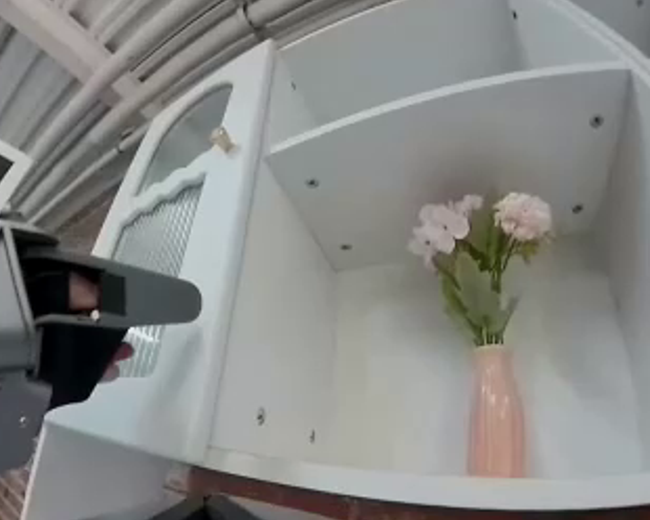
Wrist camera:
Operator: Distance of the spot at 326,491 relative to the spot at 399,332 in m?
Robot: roughly 0.313 m
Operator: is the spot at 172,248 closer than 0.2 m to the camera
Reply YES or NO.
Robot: NO
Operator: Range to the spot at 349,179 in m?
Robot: roughly 0.390 m
